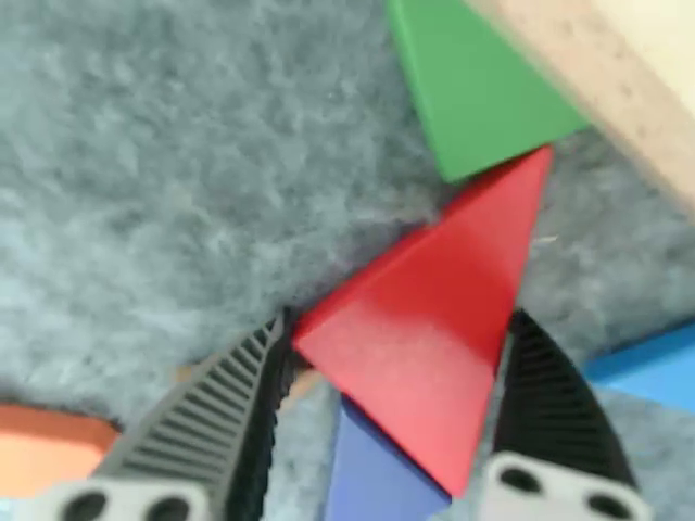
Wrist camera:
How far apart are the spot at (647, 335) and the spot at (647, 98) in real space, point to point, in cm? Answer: The straight-line distance between the spot at (647, 335) and the spot at (647, 98) is 6.3 cm.
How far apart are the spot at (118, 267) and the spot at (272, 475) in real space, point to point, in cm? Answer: The straight-line distance between the spot at (118, 267) and the spot at (272, 475) is 7.1 cm.
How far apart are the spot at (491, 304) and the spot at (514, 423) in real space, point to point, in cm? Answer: The straight-line distance between the spot at (491, 304) and the spot at (514, 423) is 2.7 cm.
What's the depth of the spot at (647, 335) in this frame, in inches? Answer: The spot at (647, 335) has a depth from the camera of 4.7 in.
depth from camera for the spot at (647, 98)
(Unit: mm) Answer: The depth of the spot at (647, 98) is 83 mm.
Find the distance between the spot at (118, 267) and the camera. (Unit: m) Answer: The distance between the lens and the spot at (118, 267) is 0.109 m.
